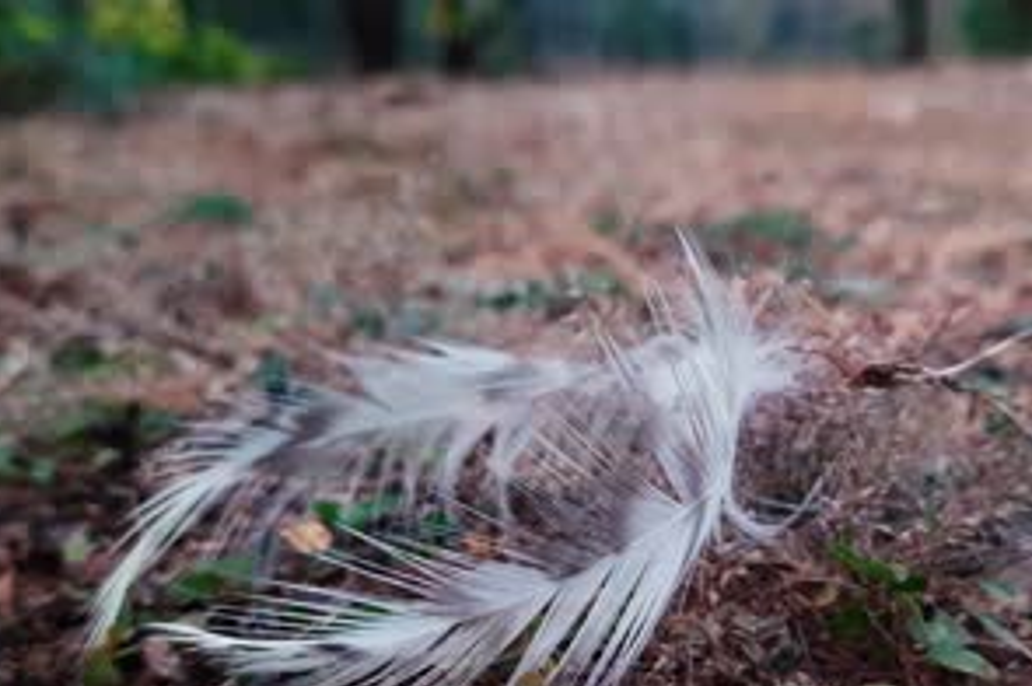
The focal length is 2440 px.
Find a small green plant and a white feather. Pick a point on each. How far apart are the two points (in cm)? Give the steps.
Small green plant: pixel (904, 614), depth ≈ 34.1 cm
White feather: pixel (554, 558), depth ≈ 33.6 cm
Offset across the image ≈ 4.9 cm
Depth offset = 34.1 - 33.6 = 0.5 cm
Straight-line distance = √(offset across the image² + depth offset²) = √(4.9² + 0.5²) = 4.9 cm
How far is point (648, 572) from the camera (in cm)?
33.0
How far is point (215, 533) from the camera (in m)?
0.399
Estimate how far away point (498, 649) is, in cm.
33.0
